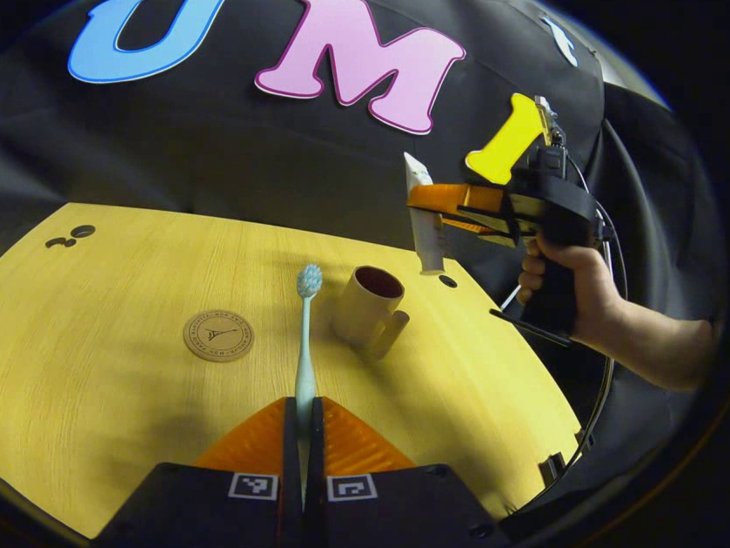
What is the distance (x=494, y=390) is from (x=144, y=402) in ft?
1.640

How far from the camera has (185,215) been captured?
50.8 cm

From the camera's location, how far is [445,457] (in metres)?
0.254

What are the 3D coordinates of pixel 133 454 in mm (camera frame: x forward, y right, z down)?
(126, -186, 181)

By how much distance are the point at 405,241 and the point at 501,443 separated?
0.567 meters

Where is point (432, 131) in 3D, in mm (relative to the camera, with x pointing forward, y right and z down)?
(533, 167, -353)

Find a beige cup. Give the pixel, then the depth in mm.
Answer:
(369, 307), 340 mm

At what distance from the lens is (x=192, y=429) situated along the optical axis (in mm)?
183

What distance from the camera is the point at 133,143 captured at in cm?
32.8

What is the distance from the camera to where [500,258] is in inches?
34.34

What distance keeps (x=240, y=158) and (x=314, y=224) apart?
0.244m

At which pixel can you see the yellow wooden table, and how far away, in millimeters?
(82, 378), 150 millimeters

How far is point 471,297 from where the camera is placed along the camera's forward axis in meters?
0.708

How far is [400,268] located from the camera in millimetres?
671

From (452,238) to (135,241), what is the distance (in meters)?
0.772

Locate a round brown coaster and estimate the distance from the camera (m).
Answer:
[218,335], 0.292 m

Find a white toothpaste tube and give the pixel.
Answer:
(423,221)

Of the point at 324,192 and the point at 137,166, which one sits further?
the point at 324,192

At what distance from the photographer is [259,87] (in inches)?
13.97

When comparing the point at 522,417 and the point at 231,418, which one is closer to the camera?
the point at 231,418

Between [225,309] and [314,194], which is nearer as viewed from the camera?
[225,309]

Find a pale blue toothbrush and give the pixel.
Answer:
[305, 334]

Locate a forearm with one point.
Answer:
[656, 343]
